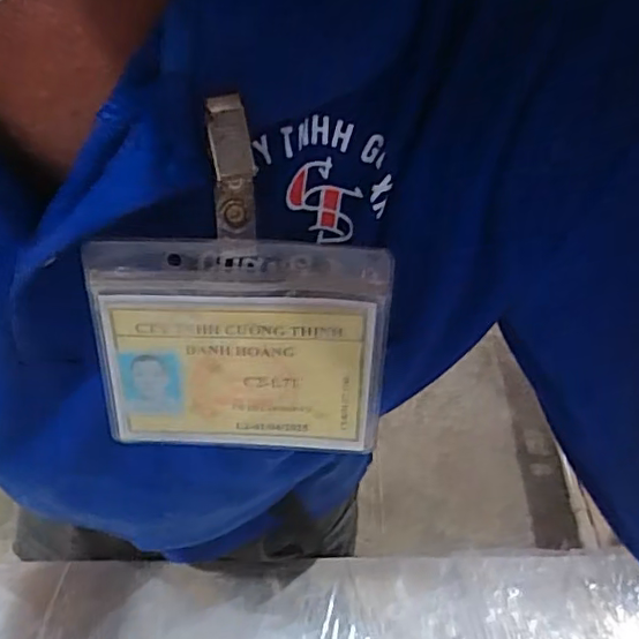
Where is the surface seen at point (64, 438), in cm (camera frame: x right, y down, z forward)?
(-12.7, 5.9, 32.6)

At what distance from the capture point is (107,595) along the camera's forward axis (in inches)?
21.55

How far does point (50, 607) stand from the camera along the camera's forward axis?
1.760 feet

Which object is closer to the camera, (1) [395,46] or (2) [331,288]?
(1) [395,46]

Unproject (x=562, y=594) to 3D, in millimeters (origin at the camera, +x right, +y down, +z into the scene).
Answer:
(208, 236, 560)

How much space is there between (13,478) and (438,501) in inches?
56.32

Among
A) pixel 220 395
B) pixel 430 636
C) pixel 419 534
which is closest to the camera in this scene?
pixel 220 395

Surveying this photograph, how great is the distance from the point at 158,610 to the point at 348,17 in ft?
1.645

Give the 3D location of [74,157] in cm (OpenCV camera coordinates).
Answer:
(-7.4, -4.9, 19.8)

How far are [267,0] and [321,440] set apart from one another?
0.148m

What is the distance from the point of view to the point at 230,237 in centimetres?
19.9

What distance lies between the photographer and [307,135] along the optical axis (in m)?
0.197

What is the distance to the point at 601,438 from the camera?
0.239 metres

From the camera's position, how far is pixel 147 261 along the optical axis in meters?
0.207

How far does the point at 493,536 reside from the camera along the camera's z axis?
1580 mm

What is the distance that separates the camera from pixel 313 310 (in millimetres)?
216

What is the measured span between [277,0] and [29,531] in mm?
635

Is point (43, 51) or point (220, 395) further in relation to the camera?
point (220, 395)

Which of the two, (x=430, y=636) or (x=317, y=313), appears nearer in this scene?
(x=317, y=313)

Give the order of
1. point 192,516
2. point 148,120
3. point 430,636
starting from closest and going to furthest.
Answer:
1. point 148,120
2. point 192,516
3. point 430,636

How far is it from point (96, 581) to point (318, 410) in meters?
0.420

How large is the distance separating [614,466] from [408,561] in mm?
398

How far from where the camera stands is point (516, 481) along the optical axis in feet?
5.538
